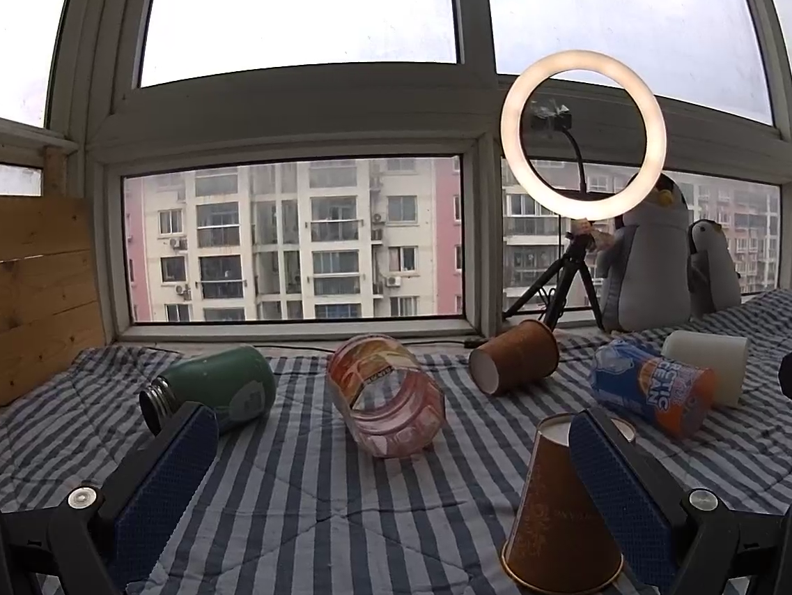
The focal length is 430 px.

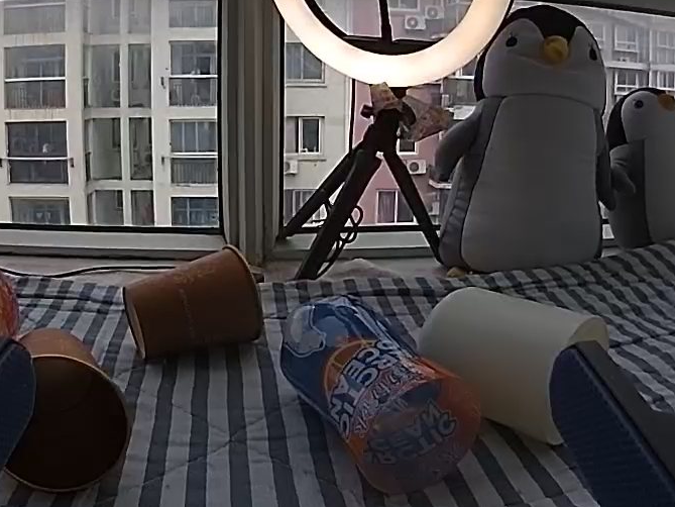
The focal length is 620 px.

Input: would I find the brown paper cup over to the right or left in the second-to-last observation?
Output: Right.
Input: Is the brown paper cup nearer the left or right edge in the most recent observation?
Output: Left.
